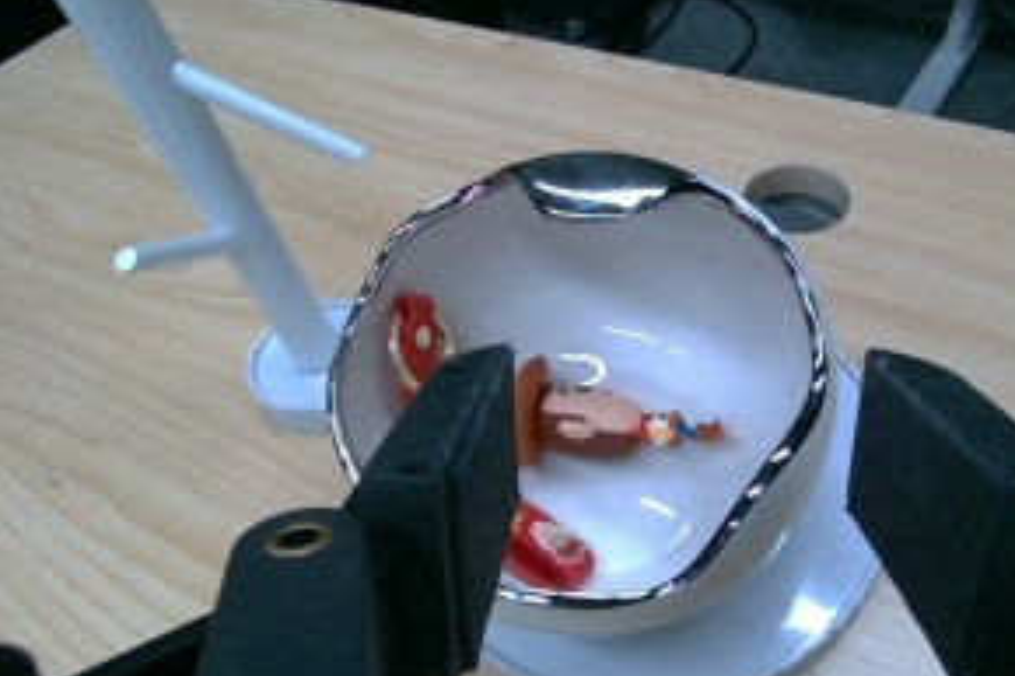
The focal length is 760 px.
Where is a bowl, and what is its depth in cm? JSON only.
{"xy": [593, 260], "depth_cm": 25.1}
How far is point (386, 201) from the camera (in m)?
0.388
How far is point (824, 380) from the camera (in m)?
0.183
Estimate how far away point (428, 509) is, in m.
0.073
